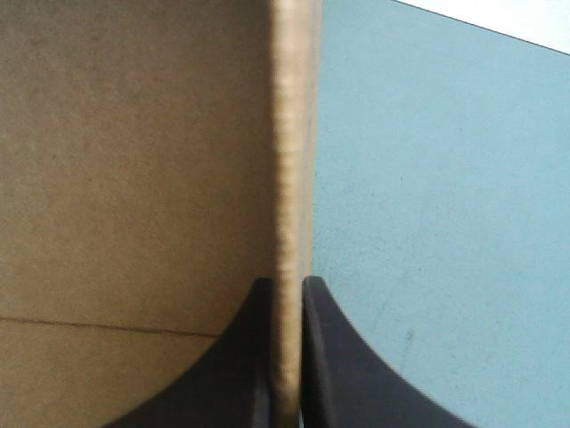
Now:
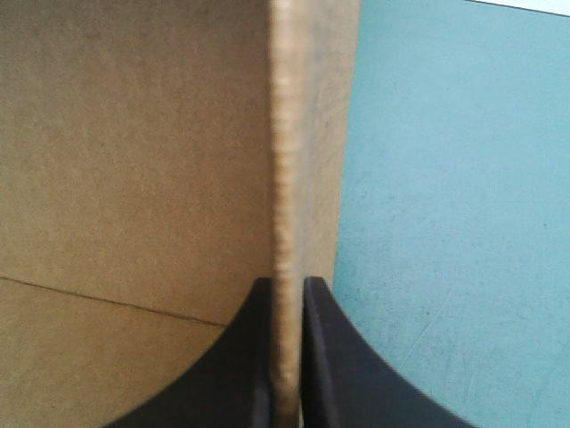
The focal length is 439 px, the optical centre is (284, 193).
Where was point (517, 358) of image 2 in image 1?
[362, 278]
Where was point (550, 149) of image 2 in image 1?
[401, 119]
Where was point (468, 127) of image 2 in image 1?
[340, 97]
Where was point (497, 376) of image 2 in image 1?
[345, 292]
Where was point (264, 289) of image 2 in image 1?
on the gripper
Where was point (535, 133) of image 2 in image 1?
[391, 106]
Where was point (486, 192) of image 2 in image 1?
[350, 151]
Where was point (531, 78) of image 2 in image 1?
[392, 61]
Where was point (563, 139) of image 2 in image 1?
[411, 112]
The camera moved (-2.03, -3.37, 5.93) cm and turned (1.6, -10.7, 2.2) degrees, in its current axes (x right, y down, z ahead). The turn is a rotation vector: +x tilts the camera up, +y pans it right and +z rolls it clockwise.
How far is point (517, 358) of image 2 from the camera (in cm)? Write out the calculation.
Same point in image 1: (362, 278)
Lens distortion: small
With the camera's turn undone = (362, 278) rotated by (-1.6, 10.7, -2.2) degrees = (455, 291)
Shift in y = 291 - 358 = -67 px
Pixels from centre = 291 - 193 = 98 px
Depth = (focal length · move down - pixels from centre · move ahead) / shift = (439 · (-3.37) - 98 · 5.93) / (-67) = (-1479.43 - 581.14) / (-67) = -2060.57 / (-67) = 30.8 cm
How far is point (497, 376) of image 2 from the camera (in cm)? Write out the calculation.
Same point in image 1: (345, 292)
Lens distortion: small
With the camera's turn undone = (345, 292) rotated by (-1.6, 10.7, -2.2) degrees = (437, 306)
Shift in y = 306 - 376 = -70 px
Pixels from centre = 306 - 193 = 113 px
Depth = (focal length · move down - pixels from centre · move ahead) / shift = (439 · (-3.37) - 113 · 5.93) / (-70) = (-1479.43 - 670.09) / (-70) = -2149.52 / (-70) = 30.7 cm
